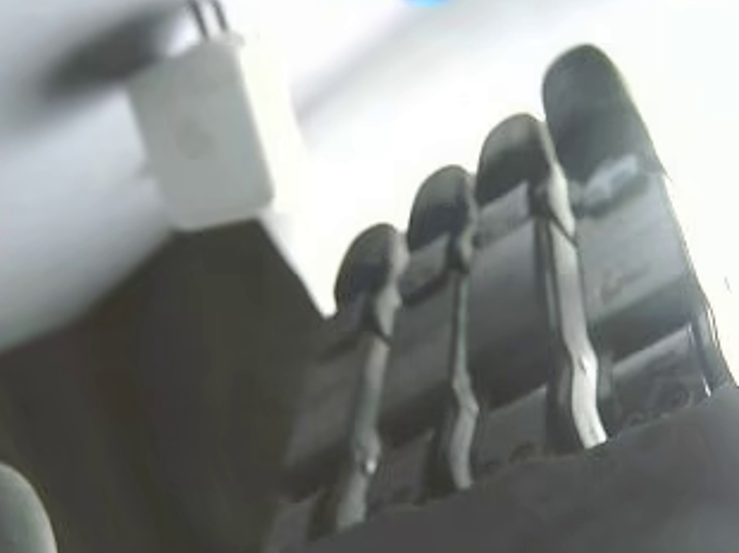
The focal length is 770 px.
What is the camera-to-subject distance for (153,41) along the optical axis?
0.35m

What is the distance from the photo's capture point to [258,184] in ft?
1.14

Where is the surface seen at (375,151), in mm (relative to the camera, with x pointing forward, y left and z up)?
(708, -5, 110)

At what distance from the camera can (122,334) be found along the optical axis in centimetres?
83.7

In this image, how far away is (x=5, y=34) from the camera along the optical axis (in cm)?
28.0

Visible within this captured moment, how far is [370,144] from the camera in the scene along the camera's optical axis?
2.329 feet

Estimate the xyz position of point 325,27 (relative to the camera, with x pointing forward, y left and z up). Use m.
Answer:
(0.455, 0.025, 0.138)

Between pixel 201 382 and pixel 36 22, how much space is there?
56.0 centimetres

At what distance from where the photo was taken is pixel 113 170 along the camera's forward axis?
47.7cm

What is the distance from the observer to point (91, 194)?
49.4 cm

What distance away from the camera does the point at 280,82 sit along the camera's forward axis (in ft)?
1.18

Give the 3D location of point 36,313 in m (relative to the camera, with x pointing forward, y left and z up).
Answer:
(0.706, 0.304, -0.034)

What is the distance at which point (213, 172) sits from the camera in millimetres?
353

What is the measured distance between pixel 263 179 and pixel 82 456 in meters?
0.55
